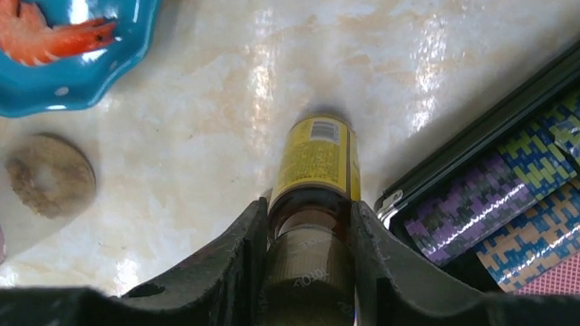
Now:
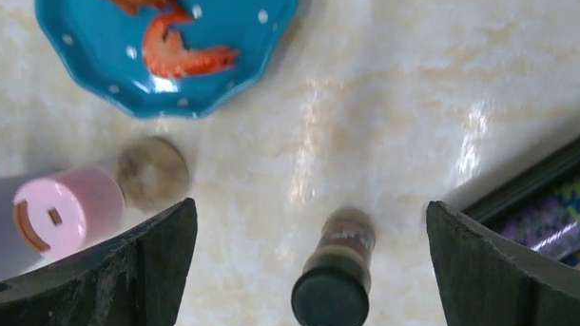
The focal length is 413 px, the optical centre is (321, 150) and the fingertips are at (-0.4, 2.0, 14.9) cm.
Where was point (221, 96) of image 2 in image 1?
[106, 79]
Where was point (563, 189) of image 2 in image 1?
[508, 147]
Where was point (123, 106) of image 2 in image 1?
out of view
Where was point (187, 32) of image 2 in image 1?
[46, 3]
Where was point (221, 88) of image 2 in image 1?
[104, 70]
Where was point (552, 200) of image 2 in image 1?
[498, 159]
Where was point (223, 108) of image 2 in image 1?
[115, 91]
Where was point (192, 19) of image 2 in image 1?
out of view
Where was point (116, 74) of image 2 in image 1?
out of view
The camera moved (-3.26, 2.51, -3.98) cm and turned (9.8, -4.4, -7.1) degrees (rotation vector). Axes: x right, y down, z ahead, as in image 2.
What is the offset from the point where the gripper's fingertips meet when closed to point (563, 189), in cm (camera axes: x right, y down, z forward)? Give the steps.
In image 1: (508, 147)
Lens distortion: small
Corrected for the turn = (508, 147) rotated by (-9.8, 4.4, 7.1) degrees = (546, 246)
Parallax in y = 246 - 189 = 57 px
Pixels from centre = 246 - 150 = 96 px
Depth = (focal length * move down - pixels from centre * move ahead) / parallax = (413 * 2.51 - 96 * (-3.98)) / 57 = (1036.63 - (-382.08)) / 57 = 1418.71 / 57 = 24.9 cm
Right of the camera = (x - centre x) * depth / focal length = (563 - 321) * 24.9 / 413 = 14.6 cm
Down from the camera = (y - centre y) * depth / focal length = (189 - 150) * 24.9 / 413 = 2.4 cm
Offset = (right, down, depth) - fingertips = (14.6, 2.4, 24.9) - (-0.4, 2.0, 14.9) = (15.0, 0.4, 10.0) cm
Between the fingers? no
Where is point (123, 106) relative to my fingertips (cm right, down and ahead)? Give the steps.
In image 1: out of view, so can't triangulate
Depth by eye ~ 29.7 cm
Right of the camera ~ -14.4 cm
Down from the camera ~ -3.1 cm
Offset = (right, down, depth) - fingertips = (-14.4, -3.1, 29.7) - (-0.4, 2.0, 14.9) = (-14.0, -5.1, 14.8) cm
Between the fingers? no
